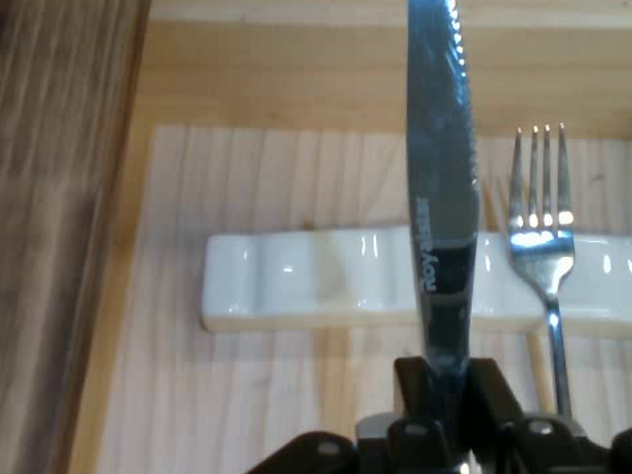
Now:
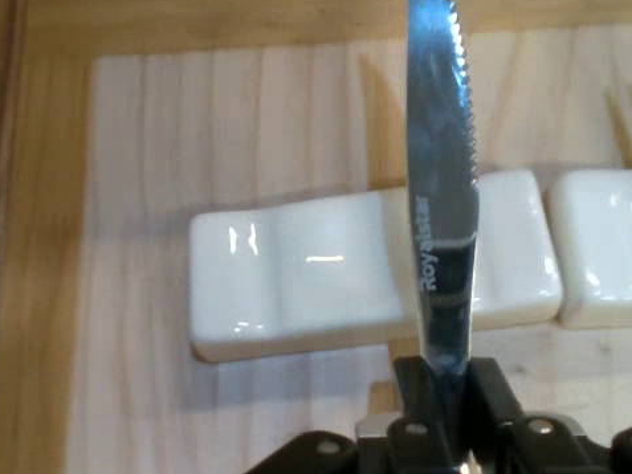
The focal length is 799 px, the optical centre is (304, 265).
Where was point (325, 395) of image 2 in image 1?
[283, 358]
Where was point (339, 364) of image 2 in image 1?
[295, 341]
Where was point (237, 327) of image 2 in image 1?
[231, 309]
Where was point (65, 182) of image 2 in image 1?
[126, 206]
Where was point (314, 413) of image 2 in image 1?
[275, 370]
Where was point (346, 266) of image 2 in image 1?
[306, 276]
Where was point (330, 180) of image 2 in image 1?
[302, 221]
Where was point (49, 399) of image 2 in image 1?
[104, 346]
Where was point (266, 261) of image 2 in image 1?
[254, 269]
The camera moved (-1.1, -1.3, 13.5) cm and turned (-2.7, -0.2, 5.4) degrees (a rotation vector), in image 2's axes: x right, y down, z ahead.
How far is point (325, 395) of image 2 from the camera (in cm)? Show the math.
Match in image 1: (283, 358)
Lens distortion: small
With the camera's turn undone = (283, 358) rotated by (2.7, 0.2, -5.4) degrees = (293, 321)
Shift in y = 321 − 395 = -74 px
Pixels from centre = 321 − 265 = 56 px
Depth = (focal length × move down − pixels from centre × move ahead) ÷ shift = (799 × (-1.3) − 56 × 13.5) ÷ (-74) = (-1038.7 − 756) ÷ (-74) = -1794.7 ÷ (-74) = 24.3 cm
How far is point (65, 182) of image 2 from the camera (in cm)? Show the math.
Match in image 1: (126, 206)
Lens distortion: small
With the camera's turn undone = (126, 206) rotated by (2.7, 0.2, -5.4) degrees = (122, 185)
Shift in x = 122 − 65 = 57 px
Pixels from centre = 122 − 304 = -182 px
Depth = (focal length × move right − pixels from centre × move ahead) ÷ shift = (799 × (-1.1) − (-182) × 13.5) ÷ 57 = (-878.9 − (-2457)) ÷ 57 = 1578.1 ÷ 57 = 27.7 cm
